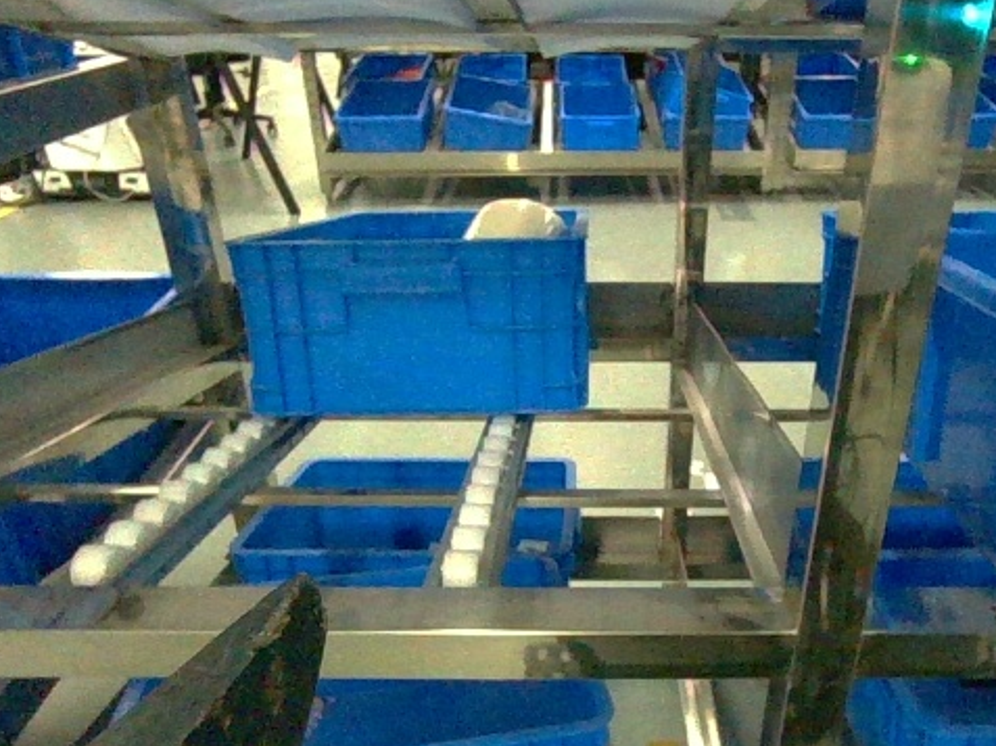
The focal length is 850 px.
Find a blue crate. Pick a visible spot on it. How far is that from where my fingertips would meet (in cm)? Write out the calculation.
Where the fingertips would meet: pixel (684, 606), depth ≈ 10.0 cm
Blue crate: pixel (374, 312), depth ≈ 75.1 cm
Ahead = object depth − fingertip depth = 75.1 − 10.0 = 65.1 cm
Right of the fingertips ≈ -21.9 cm
Down from the fingertips ≈ -11.4 cm
Total distance = √(ahead² + right² + down²) = √(65.1² + (-21.9)² + (-11.4)²) = 69.6 cm
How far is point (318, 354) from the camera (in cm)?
76.4
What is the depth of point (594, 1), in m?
0.65
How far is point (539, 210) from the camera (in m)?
1.03
